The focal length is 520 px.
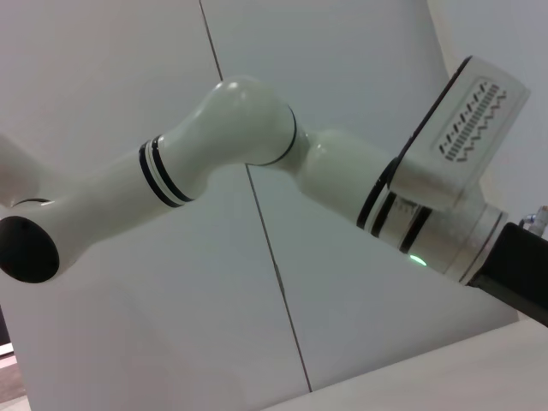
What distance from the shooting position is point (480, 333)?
2.843ft

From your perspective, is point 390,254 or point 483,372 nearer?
point 483,372

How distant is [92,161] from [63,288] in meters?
0.18

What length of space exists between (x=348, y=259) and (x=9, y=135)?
525 mm

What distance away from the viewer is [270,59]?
0.80 meters

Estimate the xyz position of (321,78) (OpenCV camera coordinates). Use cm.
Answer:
(6.6, -20.3, 82.1)

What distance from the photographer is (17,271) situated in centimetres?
39.3

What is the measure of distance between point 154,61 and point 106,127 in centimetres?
12.0

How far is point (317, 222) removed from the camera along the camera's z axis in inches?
32.05

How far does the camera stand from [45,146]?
73.6 centimetres

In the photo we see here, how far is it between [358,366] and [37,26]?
2.269 feet

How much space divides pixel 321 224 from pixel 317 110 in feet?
0.59

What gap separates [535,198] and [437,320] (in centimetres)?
24.6

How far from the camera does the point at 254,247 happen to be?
2.595 ft

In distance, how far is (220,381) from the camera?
771mm

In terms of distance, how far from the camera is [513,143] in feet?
2.58

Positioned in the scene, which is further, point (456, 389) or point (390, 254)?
point (390, 254)

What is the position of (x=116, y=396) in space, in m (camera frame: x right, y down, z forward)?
(-0.230, 0.269, 0.740)

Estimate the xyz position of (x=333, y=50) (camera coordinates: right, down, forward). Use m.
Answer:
(0.085, -0.249, 0.826)

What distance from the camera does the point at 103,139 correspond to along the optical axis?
0.75 meters
